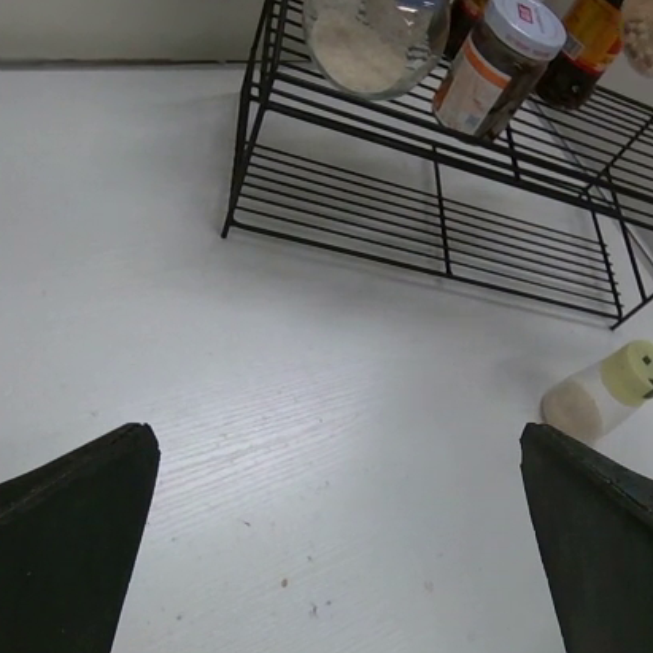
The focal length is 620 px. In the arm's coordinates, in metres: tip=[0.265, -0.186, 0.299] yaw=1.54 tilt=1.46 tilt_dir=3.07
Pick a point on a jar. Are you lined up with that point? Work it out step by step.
Jar: pixel (496, 69)
Going straight down, the gripper lands at: (183, 632)
Gap right in the picture ~ 0.136 m
Gap up in the picture ~ 0.338 m
Picture right, in the arm's axes = (cos(yaw), sin(yaw)) = (cos(1.54), sin(1.54)) = (0.031, 1.000)
Picture up, in the arm's axes = (-sin(yaw), cos(yaw)) = (-1.000, 0.031)
Move = gap right * picture right + gap up * picture up = 0.136 * (0.031, 1.000) + 0.338 * (-1.000, 0.031) = (-0.334, 0.146) m
Goal = tip + move = (0.265, -0.186) + (-0.334, 0.146) = (-0.069, -0.040) m
Length of the move = sqrt((-0.334)**2 + 0.146**2) = 0.365 m
Lined up (within 0.02 m)? 0.365 >= 0.02, so no
